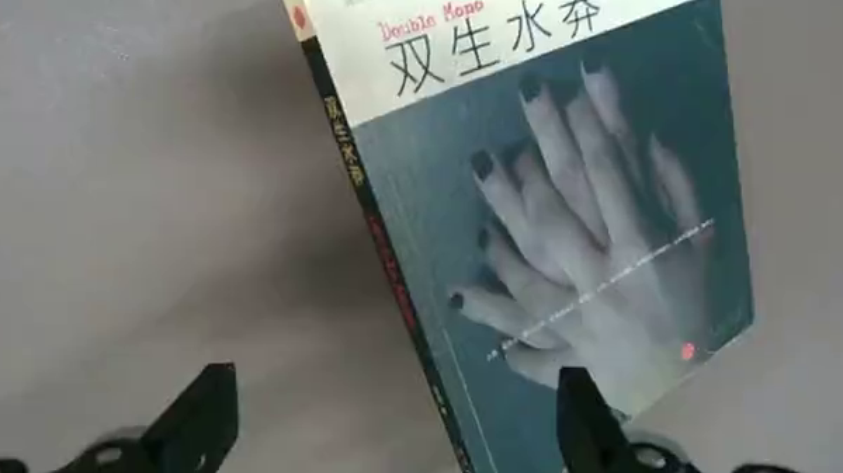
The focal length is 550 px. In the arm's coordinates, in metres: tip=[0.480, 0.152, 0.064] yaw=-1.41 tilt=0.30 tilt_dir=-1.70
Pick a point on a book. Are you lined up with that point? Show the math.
Book: at (519, 59)
Spot straight below the gripper: (365, 292)
Gap right in the image ~ 0.052 m
Gap up in the image ~ 0.089 m
Image right, in the arm's axes = (cos(yaw), sin(yaw)) = (cos(-1.41), sin(-1.41)) = (0.160, -0.987)
Image up, in the arm's axes = (-sin(yaw), cos(yaw)) = (0.987, 0.160)
Move = gap right * image right + gap up * image up = 0.052 * (0.160, -0.987) + 0.089 * (0.987, 0.160) = (0.096, -0.037) m
New position = tip + move = (0.480, 0.152) + (0.096, -0.037) = (0.576, 0.115) m
Length of the move = sqrt(0.096**2 + (-0.037)**2) = 0.103 m
Lined up (within 0.02 m)? 0.103 >= 0.02, so no
